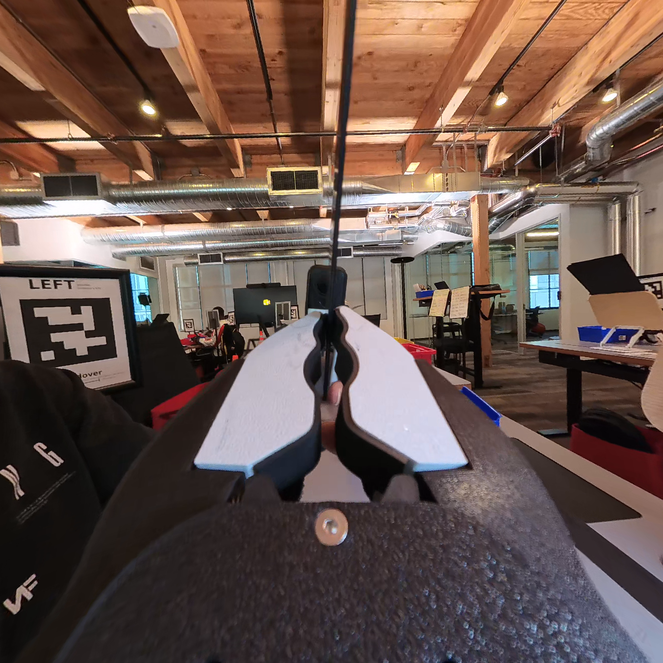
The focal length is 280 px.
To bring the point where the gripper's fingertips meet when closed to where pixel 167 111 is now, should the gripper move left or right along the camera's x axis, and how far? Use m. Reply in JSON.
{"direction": "left", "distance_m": 1.842}

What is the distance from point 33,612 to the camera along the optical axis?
24.4 cm

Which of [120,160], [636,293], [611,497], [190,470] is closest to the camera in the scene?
[190,470]

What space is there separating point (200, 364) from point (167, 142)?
297.6cm

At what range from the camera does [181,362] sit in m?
1.254

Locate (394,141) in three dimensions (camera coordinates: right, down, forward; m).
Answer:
(0.898, -2.709, 3.964)

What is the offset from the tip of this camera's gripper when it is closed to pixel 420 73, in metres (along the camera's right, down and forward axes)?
(0.915, -2.659, 2.727)

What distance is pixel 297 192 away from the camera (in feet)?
11.457

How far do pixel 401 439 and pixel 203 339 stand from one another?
15.710ft

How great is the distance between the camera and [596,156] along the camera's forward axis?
3.224 meters

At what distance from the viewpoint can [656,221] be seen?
3.714 m

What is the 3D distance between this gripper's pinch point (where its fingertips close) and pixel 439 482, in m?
0.096

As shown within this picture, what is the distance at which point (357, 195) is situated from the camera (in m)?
3.789

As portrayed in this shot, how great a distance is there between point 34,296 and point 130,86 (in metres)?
3.545

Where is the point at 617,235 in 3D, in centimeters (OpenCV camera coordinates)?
(416.0, -139.7, 404.0)

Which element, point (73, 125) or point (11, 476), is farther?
point (73, 125)

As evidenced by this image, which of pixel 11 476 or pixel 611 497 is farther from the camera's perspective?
pixel 611 497

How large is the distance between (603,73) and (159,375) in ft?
14.137

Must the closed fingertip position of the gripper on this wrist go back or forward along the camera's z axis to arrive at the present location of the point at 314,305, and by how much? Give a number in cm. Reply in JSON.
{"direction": "forward", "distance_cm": 17.4}

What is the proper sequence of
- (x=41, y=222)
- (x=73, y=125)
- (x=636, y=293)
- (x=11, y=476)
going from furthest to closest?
(x=41, y=222) > (x=73, y=125) > (x=636, y=293) > (x=11, y=476)

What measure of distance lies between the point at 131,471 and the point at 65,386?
0.436 metres

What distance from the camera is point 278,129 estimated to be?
3.572 metres

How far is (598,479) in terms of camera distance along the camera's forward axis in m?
0.479

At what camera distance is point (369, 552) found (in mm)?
46

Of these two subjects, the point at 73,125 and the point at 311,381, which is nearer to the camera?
the point at 311,381

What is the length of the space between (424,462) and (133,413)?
111.3 cm

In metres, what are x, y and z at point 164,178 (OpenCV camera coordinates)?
(-2.406, -2.208, 4.001)
